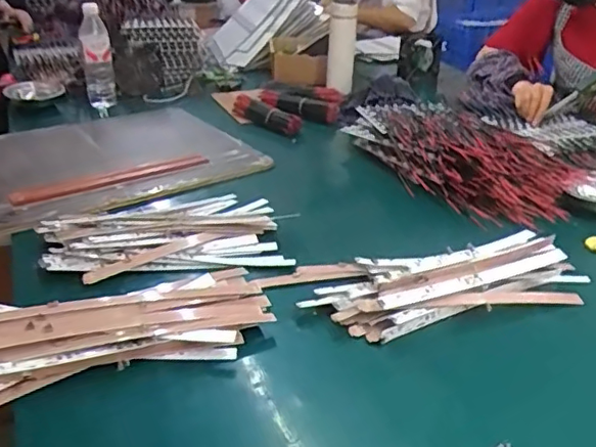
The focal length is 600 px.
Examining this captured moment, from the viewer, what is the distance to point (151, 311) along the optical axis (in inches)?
26.80

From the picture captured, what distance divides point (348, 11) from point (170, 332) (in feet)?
3.510

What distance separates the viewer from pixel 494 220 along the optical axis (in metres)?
0.940

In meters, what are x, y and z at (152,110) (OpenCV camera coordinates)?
(-0.372, -0.288, 1.543)

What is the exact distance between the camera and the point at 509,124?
4.767 ft

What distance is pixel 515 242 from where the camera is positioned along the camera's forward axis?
0.864 metres

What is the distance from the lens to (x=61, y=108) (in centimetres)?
163.7

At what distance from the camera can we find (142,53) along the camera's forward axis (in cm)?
167.6

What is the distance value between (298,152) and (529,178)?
0.528 m

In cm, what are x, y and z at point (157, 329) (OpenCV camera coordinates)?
(-15.3, 11.6, 65.8)

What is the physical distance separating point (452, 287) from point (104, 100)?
4.028 feet

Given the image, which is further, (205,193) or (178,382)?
(205,193)

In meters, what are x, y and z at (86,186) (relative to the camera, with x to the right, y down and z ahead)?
(-0.374, -0.065, 1.066)

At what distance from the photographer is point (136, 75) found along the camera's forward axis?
1.703 m

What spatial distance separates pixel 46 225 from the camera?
0.909 meters

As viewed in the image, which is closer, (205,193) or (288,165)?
(205,193)

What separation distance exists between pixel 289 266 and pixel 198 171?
397mm

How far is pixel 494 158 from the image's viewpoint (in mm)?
1003

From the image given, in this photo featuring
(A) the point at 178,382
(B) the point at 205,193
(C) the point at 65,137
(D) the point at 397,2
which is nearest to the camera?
(A) the point at 178,382

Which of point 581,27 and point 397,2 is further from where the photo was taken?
point 397,2

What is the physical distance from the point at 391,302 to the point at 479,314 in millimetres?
119

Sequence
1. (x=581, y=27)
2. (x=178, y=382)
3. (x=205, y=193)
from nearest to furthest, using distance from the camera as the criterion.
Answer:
(x=178, y=382)
(x=205, y=193)
(x=581, y=27)

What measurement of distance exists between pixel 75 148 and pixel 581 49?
1191mm
